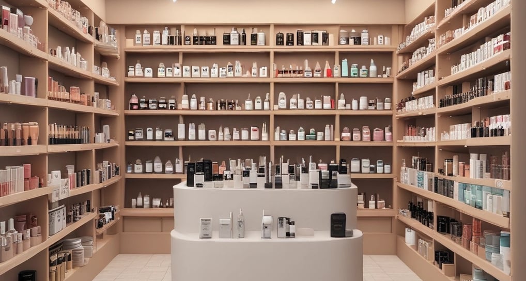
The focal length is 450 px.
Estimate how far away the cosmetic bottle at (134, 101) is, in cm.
789.5
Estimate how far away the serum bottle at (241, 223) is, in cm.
497.7
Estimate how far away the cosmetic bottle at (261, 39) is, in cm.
787.5
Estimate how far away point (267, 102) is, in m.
7.855
